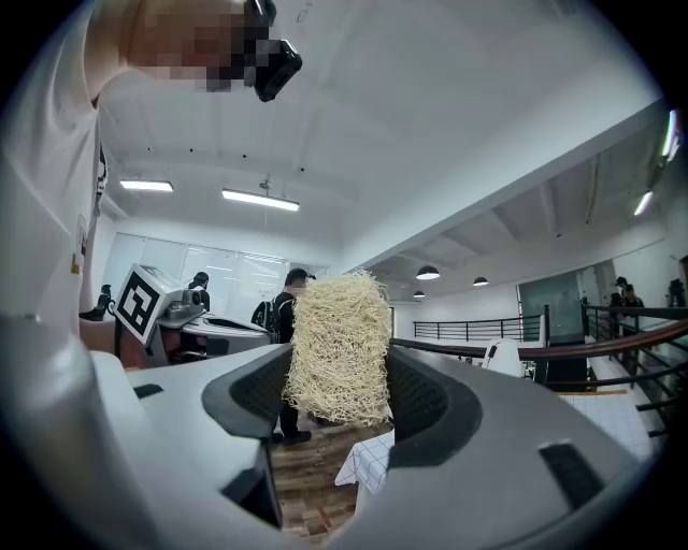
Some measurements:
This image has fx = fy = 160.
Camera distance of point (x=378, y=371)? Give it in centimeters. Roughly 7.8 cm from the viewpoint.
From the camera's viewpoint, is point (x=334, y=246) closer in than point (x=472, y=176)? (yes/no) no
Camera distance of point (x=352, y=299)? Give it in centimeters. Somewhere near 8.9 cm.
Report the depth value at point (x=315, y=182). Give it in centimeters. 270.9 cm from the camera.
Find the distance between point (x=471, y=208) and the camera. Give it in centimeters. 109.3 cm.
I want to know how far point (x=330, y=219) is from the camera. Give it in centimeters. 366.2 cm or so.
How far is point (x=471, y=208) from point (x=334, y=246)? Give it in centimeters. Looks like 286.0 cm.
